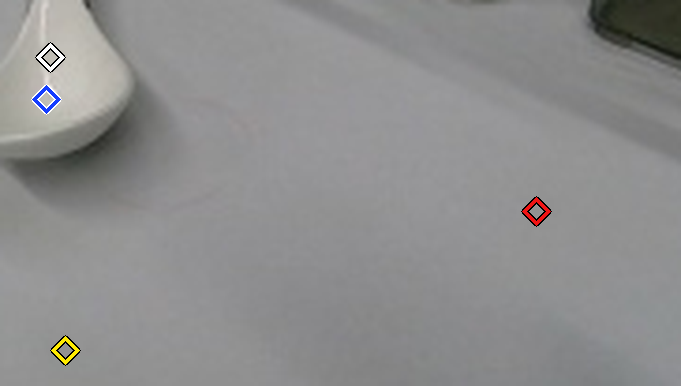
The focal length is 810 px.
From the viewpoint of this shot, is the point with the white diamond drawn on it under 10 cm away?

nope

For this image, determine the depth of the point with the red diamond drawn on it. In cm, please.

around 17.9 cm

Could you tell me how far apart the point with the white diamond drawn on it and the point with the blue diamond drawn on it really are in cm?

around 1.1 cm

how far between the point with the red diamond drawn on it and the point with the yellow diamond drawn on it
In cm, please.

around 10.3 cm

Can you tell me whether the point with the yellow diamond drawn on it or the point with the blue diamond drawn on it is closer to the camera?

the point with the yellow diamond drawn on it

